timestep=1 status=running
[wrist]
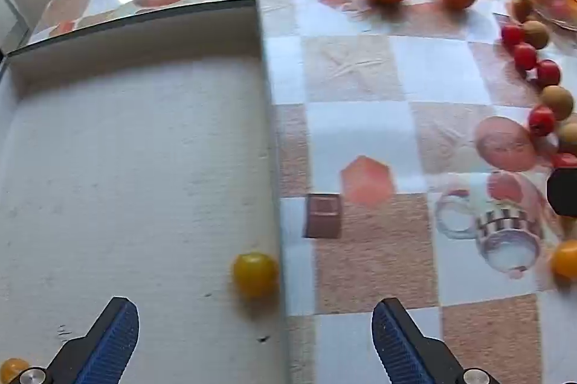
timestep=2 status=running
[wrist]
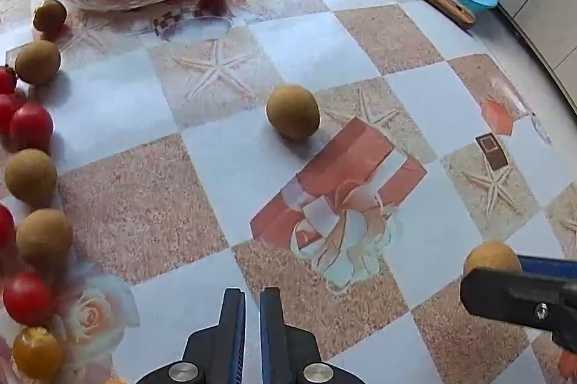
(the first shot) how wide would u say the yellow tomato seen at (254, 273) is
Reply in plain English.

That'd be about 2.1 centimetres.

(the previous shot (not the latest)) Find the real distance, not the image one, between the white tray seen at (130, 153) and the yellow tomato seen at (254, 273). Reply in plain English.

That's roughly 11.3 centimetres.

